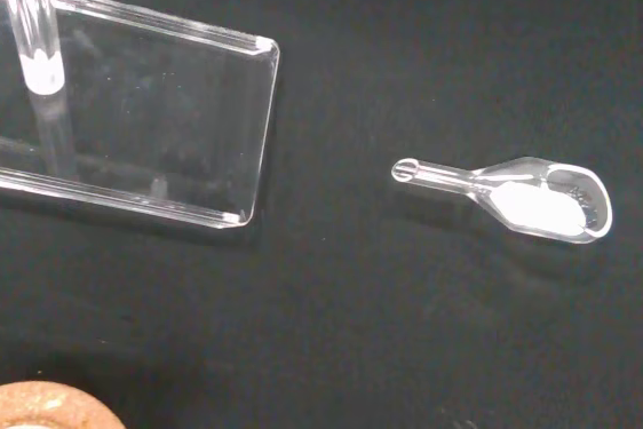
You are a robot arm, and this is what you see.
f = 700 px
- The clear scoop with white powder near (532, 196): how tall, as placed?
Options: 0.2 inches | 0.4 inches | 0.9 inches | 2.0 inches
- 0.9 inches
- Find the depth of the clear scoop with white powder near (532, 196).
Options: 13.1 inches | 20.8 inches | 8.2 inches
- 13.1 inches
